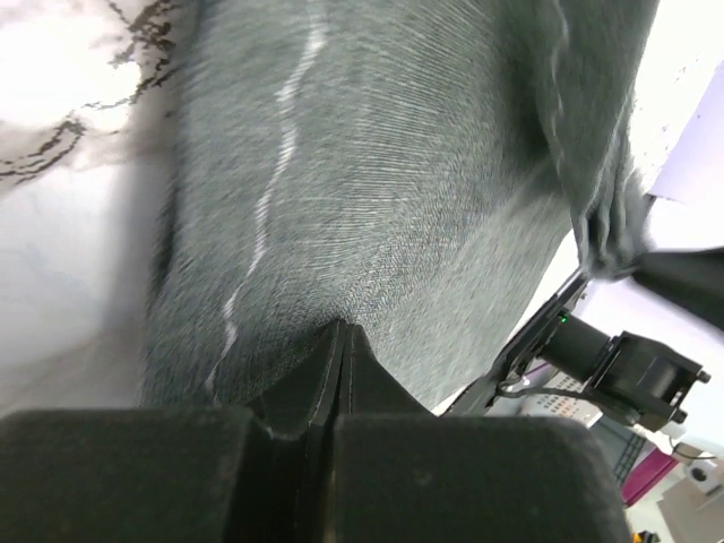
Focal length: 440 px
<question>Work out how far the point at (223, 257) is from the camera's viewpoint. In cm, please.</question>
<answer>9.5 centimeters</answer>
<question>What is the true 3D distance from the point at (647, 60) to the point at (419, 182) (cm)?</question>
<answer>23.4 centimeters</answer>
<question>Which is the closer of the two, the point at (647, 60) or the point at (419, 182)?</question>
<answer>the point at (419, 182)</answer>
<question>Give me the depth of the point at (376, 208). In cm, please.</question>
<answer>12.7 centimeters</answer>
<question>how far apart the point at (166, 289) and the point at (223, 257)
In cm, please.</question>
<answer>1.3 centimeters</answer>
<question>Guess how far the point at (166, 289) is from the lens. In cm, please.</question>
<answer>8.8 centimeters</answer>
